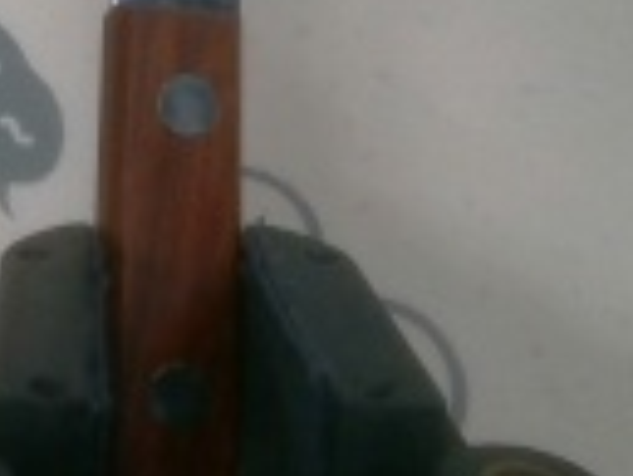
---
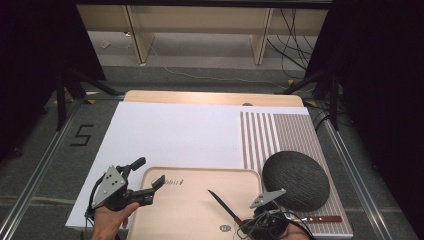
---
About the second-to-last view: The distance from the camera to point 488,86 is 132 millimeters.
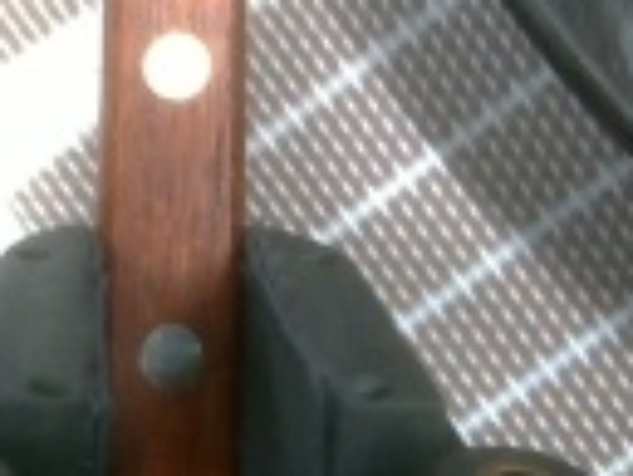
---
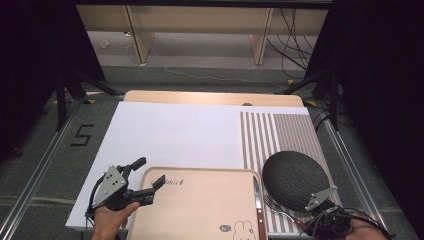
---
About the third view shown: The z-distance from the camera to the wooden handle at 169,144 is 91 millimeters.
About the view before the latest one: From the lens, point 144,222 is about 91 millimeters away.
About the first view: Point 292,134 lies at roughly 133 millimeters from the camera.
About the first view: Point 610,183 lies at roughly 129 millimeters from the camera.
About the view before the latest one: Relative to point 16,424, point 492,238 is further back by 55 millimeters.
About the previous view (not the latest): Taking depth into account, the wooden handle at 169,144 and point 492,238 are 46 millimeters apart.
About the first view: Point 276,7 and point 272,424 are 69 millimeters apart.
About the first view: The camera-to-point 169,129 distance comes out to 88 millimeters.
